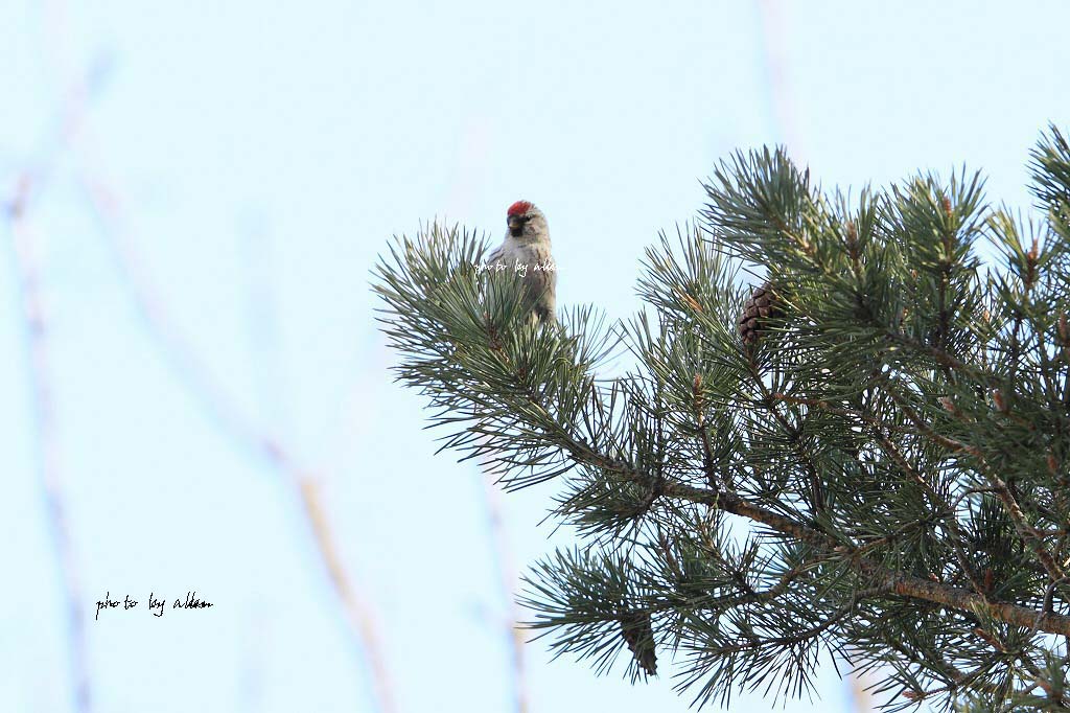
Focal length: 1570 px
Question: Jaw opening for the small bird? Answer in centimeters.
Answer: 5.2 cm

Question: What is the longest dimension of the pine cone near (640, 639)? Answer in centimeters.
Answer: 4.0 cm

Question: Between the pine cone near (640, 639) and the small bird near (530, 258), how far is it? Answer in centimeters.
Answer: 46.5 cm

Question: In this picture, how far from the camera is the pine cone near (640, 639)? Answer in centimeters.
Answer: 95.1 cm

